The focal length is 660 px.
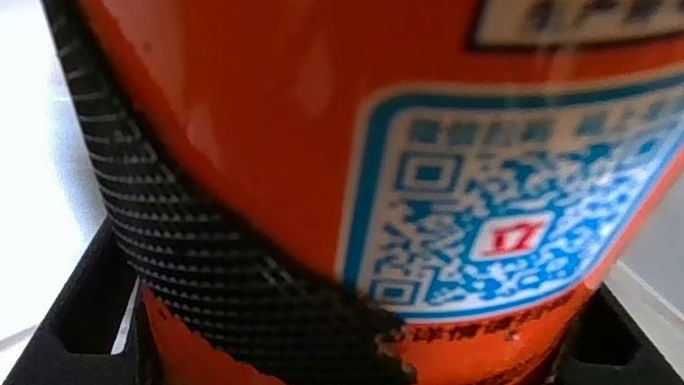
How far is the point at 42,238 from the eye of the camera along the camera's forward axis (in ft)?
1.539

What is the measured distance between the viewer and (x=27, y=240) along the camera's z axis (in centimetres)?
46.2

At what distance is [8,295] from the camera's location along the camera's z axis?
48.2 cm

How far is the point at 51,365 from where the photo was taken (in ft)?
0.277

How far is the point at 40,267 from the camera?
0.484m

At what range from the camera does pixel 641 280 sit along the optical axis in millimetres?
624

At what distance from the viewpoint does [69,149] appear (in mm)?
435

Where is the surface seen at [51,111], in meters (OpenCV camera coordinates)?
(-0.190, -0.053, 0.411)

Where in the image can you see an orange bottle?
[321,19]

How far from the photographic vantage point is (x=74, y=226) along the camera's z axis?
480 mm
